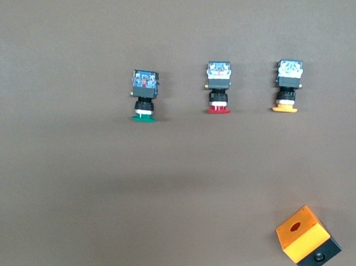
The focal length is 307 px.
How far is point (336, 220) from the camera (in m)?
0.55
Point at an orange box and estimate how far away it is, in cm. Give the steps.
Location: (306, 240)
Endpoints: (288, 219), (323, 264)
Apparent span = √((323 - 288)² + (264 - 219)²) = 57 px
Real span ≈ 9.2 cm
Depth = focal length · real span / apparent span = 307 · 9.2 / 57 = 49.6 cm
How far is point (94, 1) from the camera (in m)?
0.46
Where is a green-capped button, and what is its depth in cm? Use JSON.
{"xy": [143, 97], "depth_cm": 47.3}
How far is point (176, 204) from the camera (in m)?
0.54
